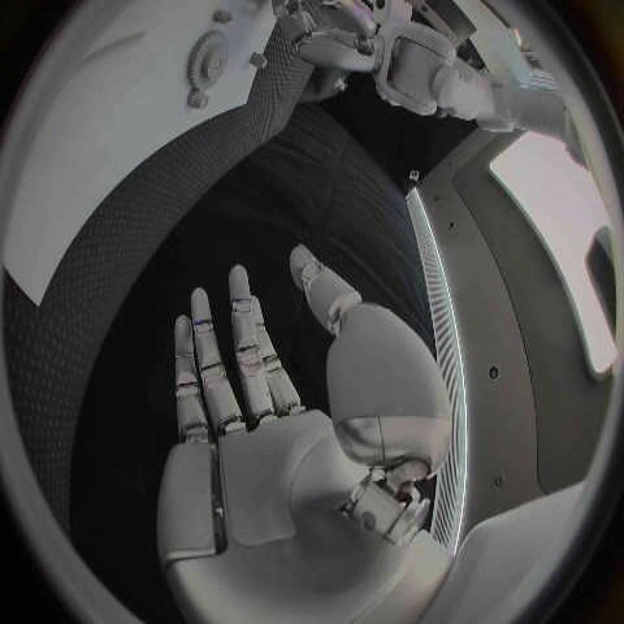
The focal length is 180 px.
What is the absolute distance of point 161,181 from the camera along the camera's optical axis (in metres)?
0.168

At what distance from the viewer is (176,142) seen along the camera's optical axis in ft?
0.497

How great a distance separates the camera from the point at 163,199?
192mm

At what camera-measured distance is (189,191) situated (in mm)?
256

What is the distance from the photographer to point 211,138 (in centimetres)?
22.3

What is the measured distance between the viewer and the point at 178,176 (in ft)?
0.656

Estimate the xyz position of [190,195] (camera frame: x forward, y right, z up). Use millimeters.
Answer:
(268, -225, 180)

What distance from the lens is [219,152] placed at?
11.03 inches

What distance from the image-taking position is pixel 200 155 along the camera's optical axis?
0.226 m

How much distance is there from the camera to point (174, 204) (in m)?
0.231
